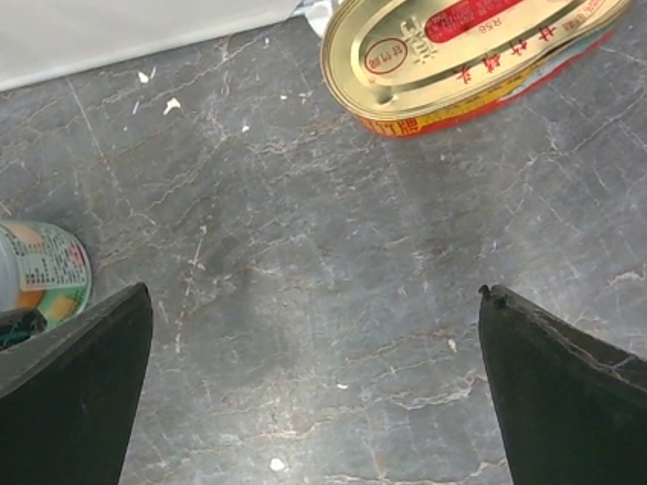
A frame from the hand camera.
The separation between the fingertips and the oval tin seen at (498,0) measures 0.18 m.
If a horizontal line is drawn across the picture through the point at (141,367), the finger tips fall above it.
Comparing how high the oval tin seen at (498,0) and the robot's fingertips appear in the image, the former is higher.
